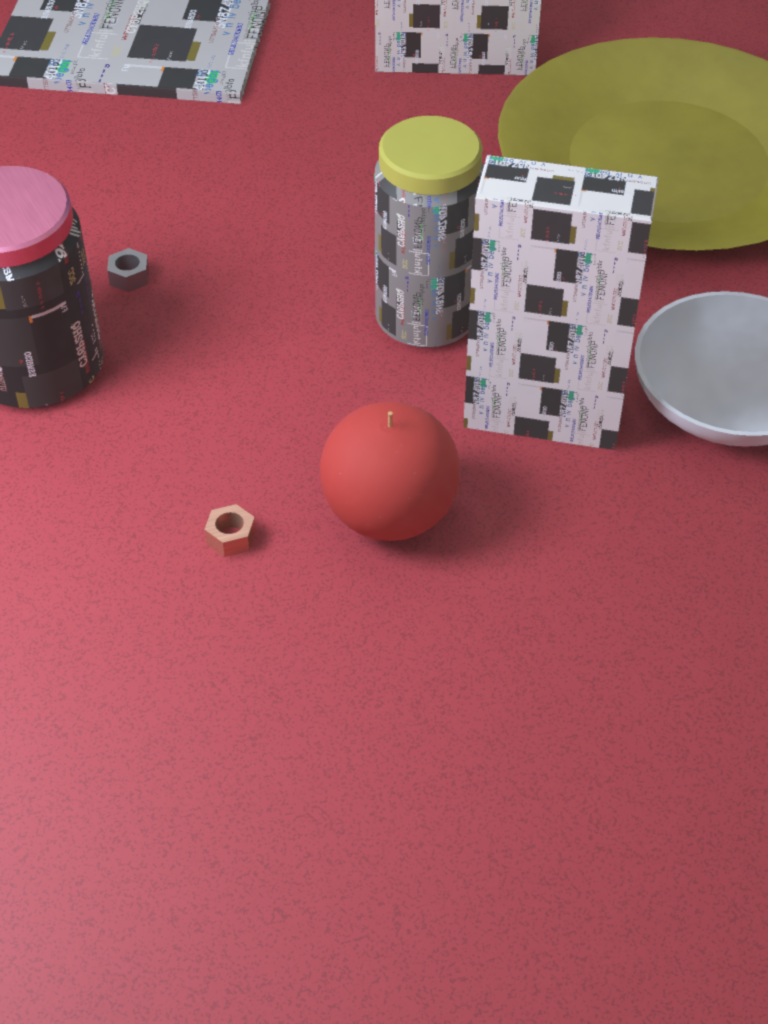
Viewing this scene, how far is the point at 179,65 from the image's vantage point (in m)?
1.238

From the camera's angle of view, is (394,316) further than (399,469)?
Yes

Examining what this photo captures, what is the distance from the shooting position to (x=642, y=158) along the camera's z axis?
3.842 feet

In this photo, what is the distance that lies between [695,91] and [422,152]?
35.5cm

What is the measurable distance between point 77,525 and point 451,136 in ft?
1.052

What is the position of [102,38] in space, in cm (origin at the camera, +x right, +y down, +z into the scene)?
(-22.0, -37.0, 126.2)

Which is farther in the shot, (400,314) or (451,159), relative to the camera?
(400,314)

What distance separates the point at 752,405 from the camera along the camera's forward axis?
1007 mm

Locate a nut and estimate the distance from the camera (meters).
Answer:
[131,264], 1.093 meters

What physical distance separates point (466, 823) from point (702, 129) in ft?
2.001

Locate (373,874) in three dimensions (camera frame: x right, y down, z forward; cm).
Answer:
(-0.5, 18.0, 80.0)

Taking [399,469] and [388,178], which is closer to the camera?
[399,469]

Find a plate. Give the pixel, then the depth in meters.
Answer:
(657, 130), 1.193 meters

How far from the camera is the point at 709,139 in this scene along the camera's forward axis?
1.186m

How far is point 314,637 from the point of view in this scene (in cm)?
89.5

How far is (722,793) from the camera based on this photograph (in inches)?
32.70

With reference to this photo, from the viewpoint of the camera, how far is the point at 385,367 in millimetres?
1035

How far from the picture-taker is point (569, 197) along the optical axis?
86.4cm

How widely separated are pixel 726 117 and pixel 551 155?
14.4 centimetres
